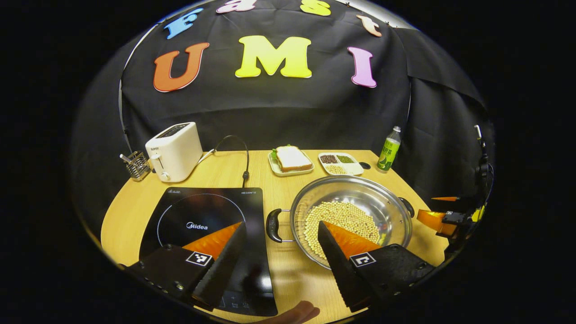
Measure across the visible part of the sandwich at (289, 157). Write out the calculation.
Physical size ~ 10.8 cm
Opposite edges: (276, 159), (306, 156)
Apparent size = sqrt((306 - 276)**2 + (159 - 156)**2) = 30 px
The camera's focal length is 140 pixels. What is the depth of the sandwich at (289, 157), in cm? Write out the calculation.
Depth = focal length * physical size / apparent size = 140 * 10.8 / 30 = 50.4 cm
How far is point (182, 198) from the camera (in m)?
0.261
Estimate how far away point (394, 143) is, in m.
0.409
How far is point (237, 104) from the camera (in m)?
0.569
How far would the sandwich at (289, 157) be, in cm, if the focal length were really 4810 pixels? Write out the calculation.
Depth = focal length * physical size / apparent size = 4810 * 10.8 / 30 = 1731.6 cm
